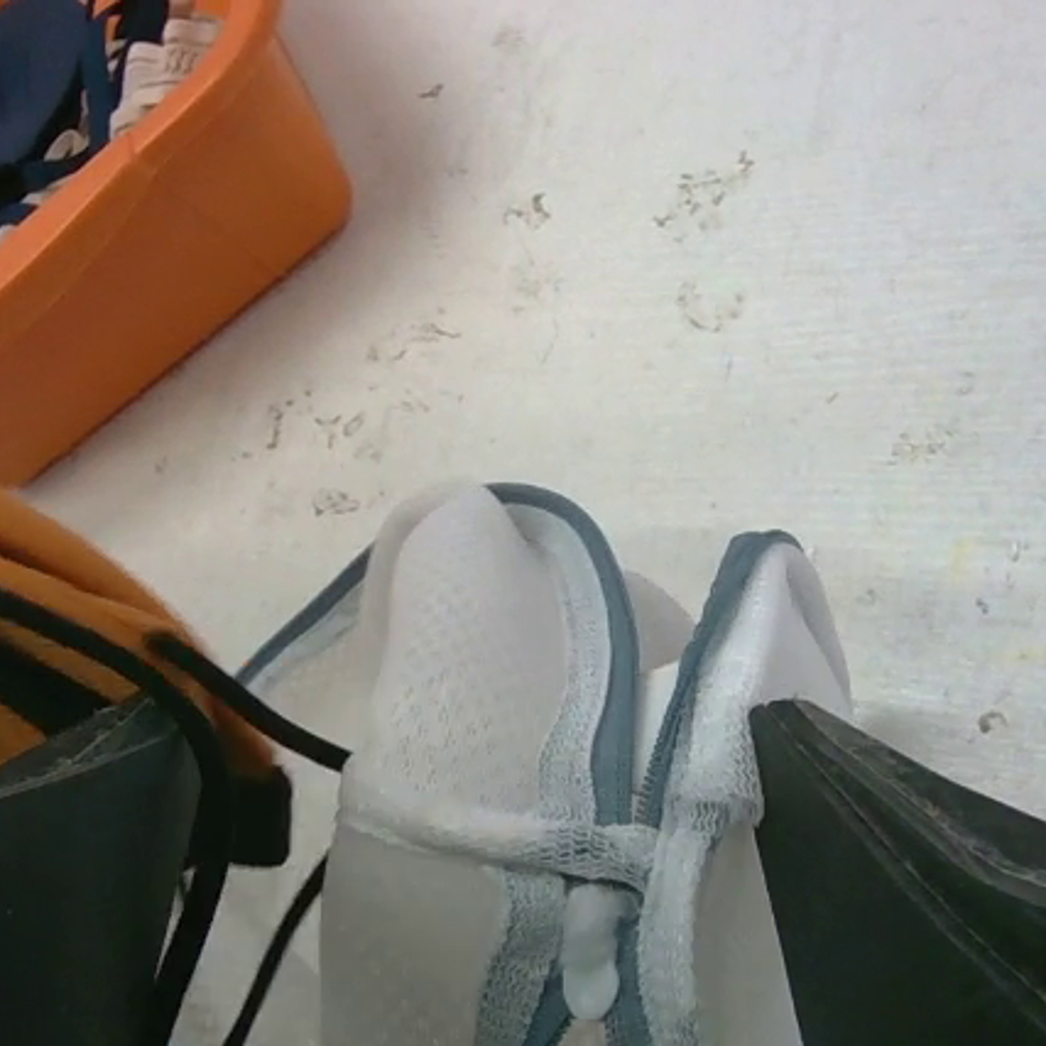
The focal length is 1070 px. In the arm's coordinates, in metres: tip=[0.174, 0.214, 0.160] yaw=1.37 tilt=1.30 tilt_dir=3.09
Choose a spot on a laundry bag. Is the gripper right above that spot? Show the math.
Laundry bag: pixel (545, 819)
Spot straight below the gripper: (501, 732)
Error right in the image ≈ 0.006 m
Error up in the image ≈ -0.013 m
Image right, in the arm's axes = (cos(yaw), sin(yaw)) = (cos(1.37), sin(1.37)) = (0.199, 0.980)
Image up, in the arm's axes = (-sin(yaw), cos(yaw)) = (-0.980, 0.199)
Move = error right * image right + error up * image up = 0.006 * (0.199, 0.980) + (-0.013) * (-0.980, 0.199) = (0.014, 0.003) m
Target = tip + move = (0.174, 0.214) + (0.014, 0.003) = (0.188, 0.217) m
Length of the move = sqrt(0.014^2 + 0.003^2) = 0.014 m
Lined up (within 0.02 m)? 0.014 < 0.02, so yes
